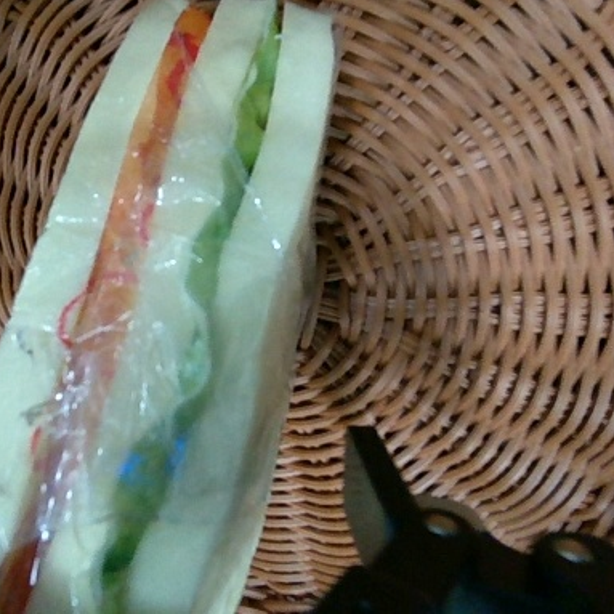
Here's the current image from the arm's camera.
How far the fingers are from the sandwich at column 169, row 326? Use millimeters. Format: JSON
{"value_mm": 71}
